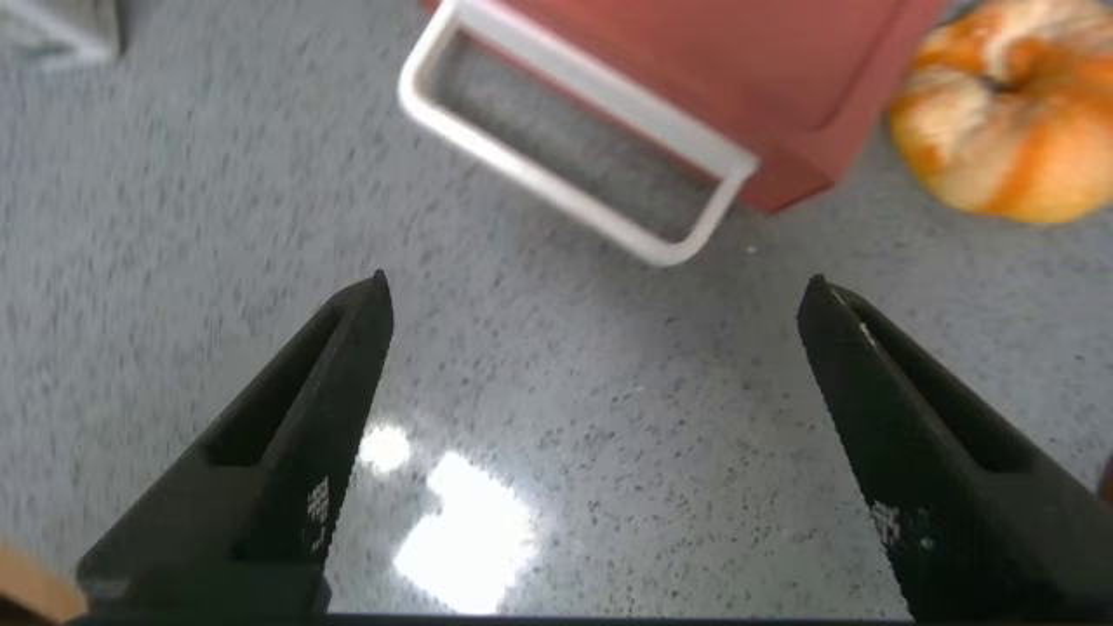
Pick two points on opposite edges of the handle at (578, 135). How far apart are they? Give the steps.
Physical size ≈ 14.9 cm
Edge pixels: (419, 38), (719, 221)
Size in the image = √((719 - 419)² + (221 - 38)²) = 351 px
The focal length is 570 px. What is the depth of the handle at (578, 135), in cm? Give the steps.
Depth = focal length × physical size / size in the image = 570 × 14.9 / 351 = 24.2 cm
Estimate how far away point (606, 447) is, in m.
0.280
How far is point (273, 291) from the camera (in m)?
0.283
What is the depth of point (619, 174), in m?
0.282
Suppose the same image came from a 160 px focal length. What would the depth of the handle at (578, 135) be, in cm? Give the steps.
Depth = focal length × physical size / size in the image = 160 × 14.9 / 351 = 6.8 cm
